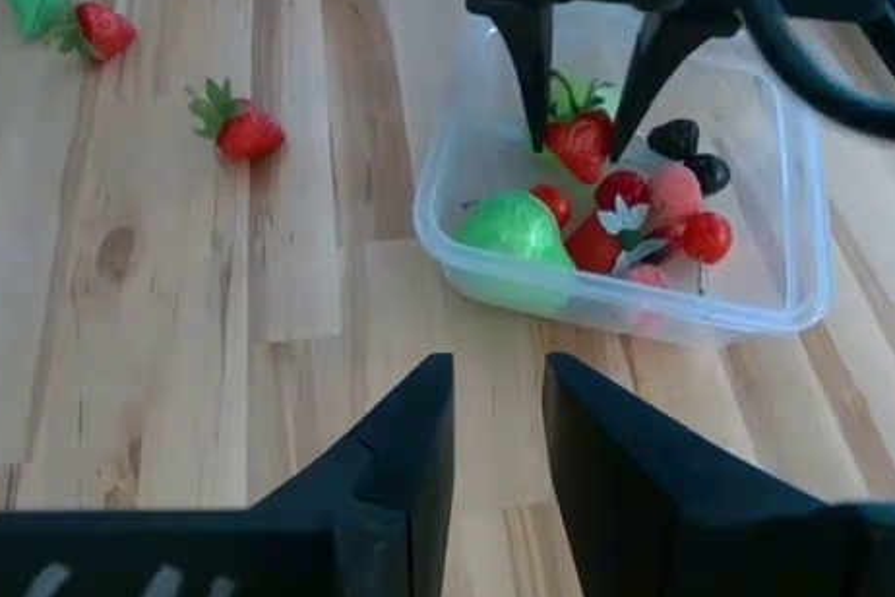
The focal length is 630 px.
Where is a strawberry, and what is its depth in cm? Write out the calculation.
Location: (248, 134)
Opposite edges: (214, 139), (250, 100)
Span in pixels = sqrt((250 - 214)^2 + (139 - 100)^2) = 53 px
True span ≈ 2.9 cm
Depth = focal length * true span / span in pixels = 630 * 2.9 / 53 = 34.5 cm
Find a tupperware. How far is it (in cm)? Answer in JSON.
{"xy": [485, 140], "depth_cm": 35.1}
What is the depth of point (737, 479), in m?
0.064
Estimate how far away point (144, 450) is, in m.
0.260
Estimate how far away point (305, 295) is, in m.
0.300
